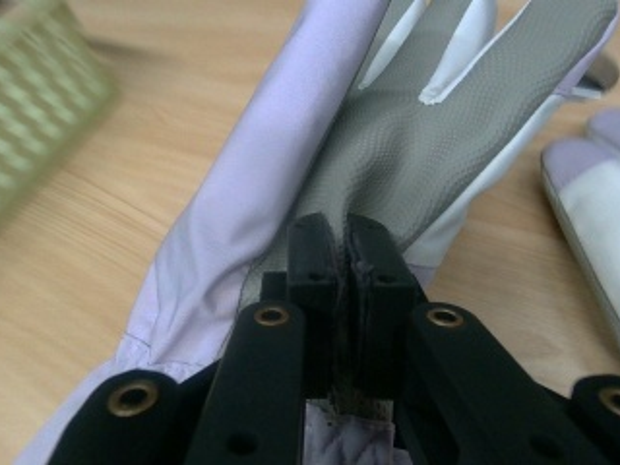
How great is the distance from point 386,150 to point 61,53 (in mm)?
254

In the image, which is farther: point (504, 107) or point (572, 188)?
point (572, 188)

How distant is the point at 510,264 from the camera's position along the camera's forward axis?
193mm

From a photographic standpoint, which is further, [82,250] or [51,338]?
[82,250]

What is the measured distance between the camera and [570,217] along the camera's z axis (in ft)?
0.57

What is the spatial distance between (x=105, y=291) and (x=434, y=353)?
20.7cm

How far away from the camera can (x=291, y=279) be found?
7.9 cm

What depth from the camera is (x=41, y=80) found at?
0.26m

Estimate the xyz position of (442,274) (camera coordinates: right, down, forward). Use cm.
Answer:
(6.1, 1.9, 19.5)

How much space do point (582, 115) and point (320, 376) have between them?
228 mm

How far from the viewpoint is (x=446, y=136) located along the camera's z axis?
10.6 cm

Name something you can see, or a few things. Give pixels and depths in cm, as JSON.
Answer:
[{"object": "grey palm", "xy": [425, 134], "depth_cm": 10.8}]

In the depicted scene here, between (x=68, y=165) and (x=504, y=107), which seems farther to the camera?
(x=68, y=165)

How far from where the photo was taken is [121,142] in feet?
0.94

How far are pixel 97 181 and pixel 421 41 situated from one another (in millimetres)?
225

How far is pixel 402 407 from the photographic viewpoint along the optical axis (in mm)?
75

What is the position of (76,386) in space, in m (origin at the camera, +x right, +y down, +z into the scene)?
(-0.112, 0.074, 0.195)

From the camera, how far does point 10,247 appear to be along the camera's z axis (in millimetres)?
253
